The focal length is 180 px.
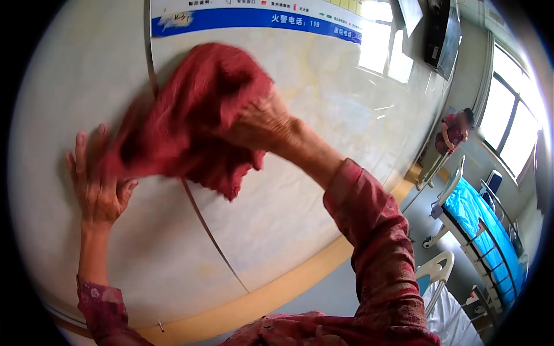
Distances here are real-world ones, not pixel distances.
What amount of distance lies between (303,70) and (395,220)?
0.262 metres

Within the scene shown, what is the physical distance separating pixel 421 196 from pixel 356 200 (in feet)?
6.666

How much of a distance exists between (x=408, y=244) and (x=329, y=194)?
0.141 m

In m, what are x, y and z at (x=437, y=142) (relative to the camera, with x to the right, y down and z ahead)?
(1.754, -0.296, 1.337)

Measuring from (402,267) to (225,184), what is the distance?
29.4 cm

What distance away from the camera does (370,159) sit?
5.352 ft

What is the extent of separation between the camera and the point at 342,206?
0.235 metres

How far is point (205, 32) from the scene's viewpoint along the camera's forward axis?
14.0 cm

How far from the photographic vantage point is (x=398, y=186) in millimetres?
1668

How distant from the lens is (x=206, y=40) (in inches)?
5.57

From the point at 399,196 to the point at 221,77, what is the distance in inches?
78.70

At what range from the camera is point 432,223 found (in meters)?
1.265

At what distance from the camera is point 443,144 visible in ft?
4.316

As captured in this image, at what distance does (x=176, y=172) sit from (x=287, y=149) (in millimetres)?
160

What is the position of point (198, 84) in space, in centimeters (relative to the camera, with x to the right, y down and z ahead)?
(-7.8, -8.4, 14.7)

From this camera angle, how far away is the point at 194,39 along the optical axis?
0.442 ft

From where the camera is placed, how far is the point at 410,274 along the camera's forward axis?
0.143 m

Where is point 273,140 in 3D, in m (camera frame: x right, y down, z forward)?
(-0.006, -0.037, 0.221)
